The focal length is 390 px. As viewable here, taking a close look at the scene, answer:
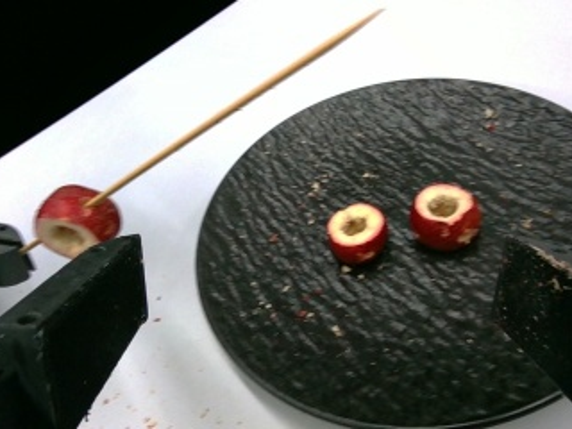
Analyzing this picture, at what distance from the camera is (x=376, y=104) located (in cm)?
25.3

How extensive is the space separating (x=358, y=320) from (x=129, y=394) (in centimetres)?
12.4

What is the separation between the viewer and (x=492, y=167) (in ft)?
0.659

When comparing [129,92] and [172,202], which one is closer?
[172,202]

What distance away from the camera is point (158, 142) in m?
0.351

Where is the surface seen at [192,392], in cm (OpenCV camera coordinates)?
(-4.6, 8.7, 19.0)

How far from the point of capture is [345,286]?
18.9 cm

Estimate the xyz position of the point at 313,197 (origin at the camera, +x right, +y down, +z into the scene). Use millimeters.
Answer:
(16, -10, 232)

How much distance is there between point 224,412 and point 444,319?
0.351 ft

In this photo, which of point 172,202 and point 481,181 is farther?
point 172,202

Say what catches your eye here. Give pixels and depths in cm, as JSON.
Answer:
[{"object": "plate", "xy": [442, 117], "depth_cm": 23.2}]

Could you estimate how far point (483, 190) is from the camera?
196 mm

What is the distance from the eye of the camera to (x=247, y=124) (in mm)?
322

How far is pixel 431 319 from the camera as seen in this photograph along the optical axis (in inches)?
6.46

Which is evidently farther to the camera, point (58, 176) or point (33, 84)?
point (33, 84)

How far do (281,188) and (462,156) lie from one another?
0.342 feet

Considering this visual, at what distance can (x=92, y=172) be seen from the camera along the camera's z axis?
1.168 ft

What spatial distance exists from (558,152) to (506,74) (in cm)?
10.1
